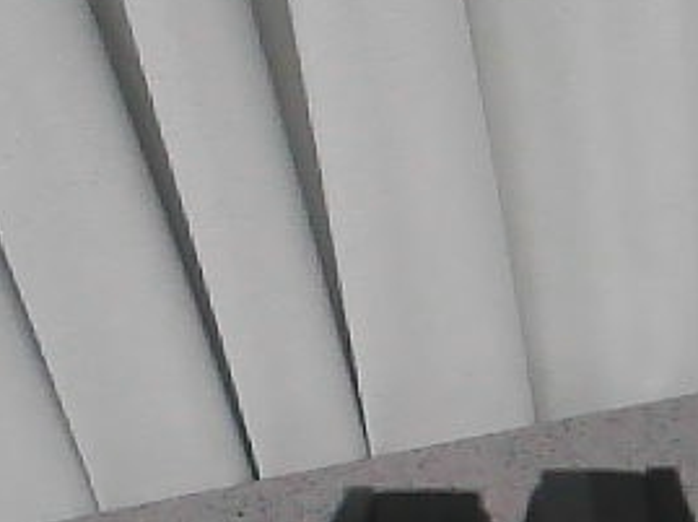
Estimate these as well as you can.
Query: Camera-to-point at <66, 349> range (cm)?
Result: approx. 65.0 centimetres
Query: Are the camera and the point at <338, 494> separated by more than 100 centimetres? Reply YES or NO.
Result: NO
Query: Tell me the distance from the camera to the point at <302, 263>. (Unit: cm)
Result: approx. 64.2 centimetres
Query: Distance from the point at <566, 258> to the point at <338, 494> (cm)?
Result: approx. 17.1 centimetres
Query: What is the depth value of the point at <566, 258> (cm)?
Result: approx. 67.4 centimetres
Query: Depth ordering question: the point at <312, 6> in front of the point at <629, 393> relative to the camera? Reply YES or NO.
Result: YES
